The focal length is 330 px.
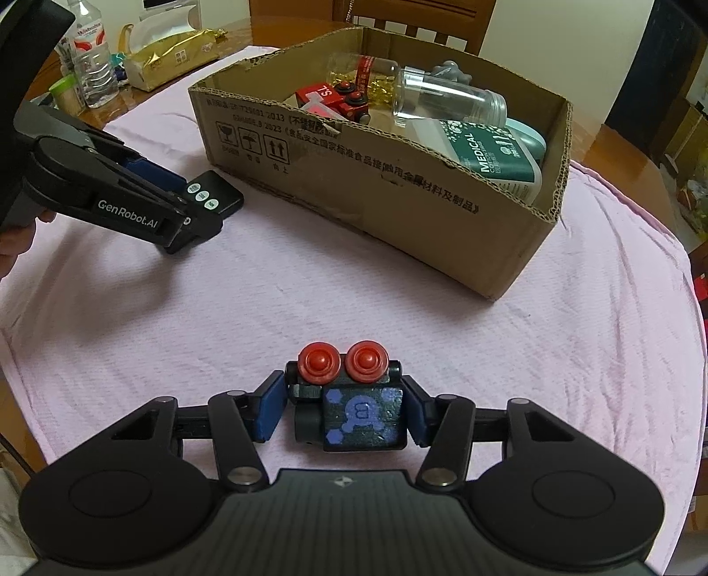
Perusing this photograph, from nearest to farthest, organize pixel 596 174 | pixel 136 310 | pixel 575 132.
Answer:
pixel 136 310 < pixel 596 174 < pixel 575 132

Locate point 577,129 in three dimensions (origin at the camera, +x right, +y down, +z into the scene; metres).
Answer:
(0.345, -0.256, 0.339)

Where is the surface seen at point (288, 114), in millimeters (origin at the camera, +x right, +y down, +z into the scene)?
(-30, -106, 160)

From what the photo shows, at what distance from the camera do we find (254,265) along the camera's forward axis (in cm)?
19.9

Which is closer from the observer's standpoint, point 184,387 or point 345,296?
point 184,387

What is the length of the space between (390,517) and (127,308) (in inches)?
8.04

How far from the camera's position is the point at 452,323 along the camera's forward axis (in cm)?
18.4

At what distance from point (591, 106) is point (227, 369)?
2172 mm

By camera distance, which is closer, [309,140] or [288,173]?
[309,140]

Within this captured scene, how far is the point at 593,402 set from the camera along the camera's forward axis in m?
0.158

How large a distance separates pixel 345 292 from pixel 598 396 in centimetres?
17.9

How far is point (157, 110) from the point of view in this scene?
0.307m

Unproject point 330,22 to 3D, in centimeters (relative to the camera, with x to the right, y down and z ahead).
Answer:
(-2.5, -59.8, 50.7)

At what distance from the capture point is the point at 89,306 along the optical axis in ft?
0.595

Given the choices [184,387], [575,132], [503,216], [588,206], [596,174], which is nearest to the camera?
[503,216]

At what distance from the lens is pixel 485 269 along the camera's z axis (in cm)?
16.9

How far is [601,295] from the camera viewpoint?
19.6 cm

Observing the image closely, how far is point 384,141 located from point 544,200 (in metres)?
0.097

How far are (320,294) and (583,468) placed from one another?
16.1cm

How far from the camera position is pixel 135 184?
124 millimetres

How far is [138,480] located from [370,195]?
6.72 inches

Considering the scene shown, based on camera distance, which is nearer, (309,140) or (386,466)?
(386,466)

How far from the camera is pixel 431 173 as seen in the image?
0.142m
